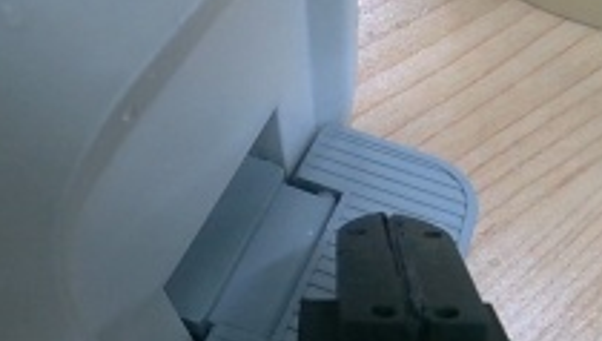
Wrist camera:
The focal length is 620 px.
Query: Estimate the real-world distance between the ribbed grey pedal at x=391, y=173 and point x=491, y=64.
Result: 0.053 metres
Query: Could you check which is nearer to the camera, point x=491, y=64 or the ribbed grey pedal at x=391, y=173?
Result: The ribbed grey pedal at x=391, y=173
Query: what depth is point x=288, y=210 at
Result: 0.129 metres
Query: Who is nearer to the camera, point x=465, y=207 or point x=422, y=322?
Result: Point x=422, y=322
Query: the depth at point x=546, y=336?
Result: 0.119 metres
Query: I'm trying to tell which is farther from the camera, point x=388, y=293 or point x=434, y=144.
Result: Point x=434, y=144
